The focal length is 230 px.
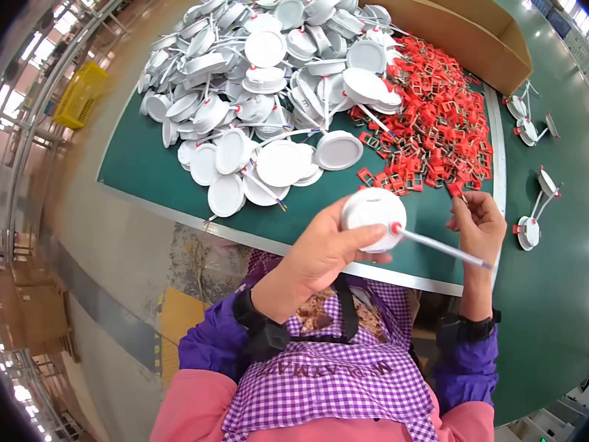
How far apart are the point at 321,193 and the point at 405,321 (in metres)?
0.314

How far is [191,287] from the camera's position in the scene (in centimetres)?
117.7

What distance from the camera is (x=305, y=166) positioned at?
1.109ft

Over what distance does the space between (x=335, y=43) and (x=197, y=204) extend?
38.7cm

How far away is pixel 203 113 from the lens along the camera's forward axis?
32.2 cm

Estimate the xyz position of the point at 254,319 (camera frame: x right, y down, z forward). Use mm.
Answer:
(-49, 117, 250)

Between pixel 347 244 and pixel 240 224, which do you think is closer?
pixel 347 244

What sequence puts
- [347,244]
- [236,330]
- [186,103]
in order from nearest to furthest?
[347,244]
[236,330]
[186,103]

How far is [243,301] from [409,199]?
29.0 cm

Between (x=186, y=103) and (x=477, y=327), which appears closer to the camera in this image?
(x=477, y=327)

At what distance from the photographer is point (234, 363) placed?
0.854ft

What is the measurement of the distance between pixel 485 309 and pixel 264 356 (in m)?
0.307

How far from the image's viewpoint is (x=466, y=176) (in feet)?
0.976

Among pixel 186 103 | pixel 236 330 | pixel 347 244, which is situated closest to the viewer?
pixel 347 244

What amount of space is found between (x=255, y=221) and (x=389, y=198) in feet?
0.709

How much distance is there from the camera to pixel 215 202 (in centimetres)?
35.4

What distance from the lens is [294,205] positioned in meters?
0.353

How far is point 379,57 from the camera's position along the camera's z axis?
274mm

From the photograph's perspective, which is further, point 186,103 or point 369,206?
point 186,103

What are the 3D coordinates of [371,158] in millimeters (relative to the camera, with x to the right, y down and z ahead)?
(126, -103, 347)

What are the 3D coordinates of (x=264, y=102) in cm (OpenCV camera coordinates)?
(-4.8, -18.5, 31.7)

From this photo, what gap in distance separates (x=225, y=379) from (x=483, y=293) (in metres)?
0.332

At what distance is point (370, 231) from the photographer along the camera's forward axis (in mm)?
209
